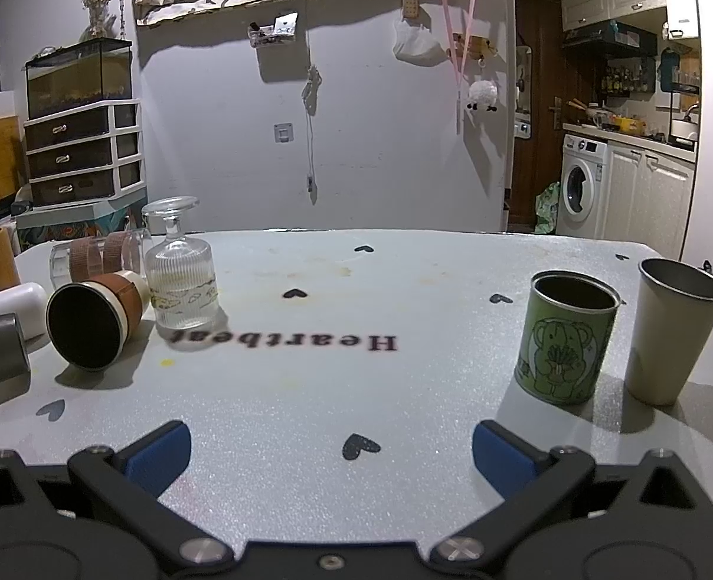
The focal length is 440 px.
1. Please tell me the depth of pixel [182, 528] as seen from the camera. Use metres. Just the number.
0.057
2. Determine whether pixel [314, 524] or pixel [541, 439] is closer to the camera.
pixel [314, 524]
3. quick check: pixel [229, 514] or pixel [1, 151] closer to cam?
pixel [229, 514]
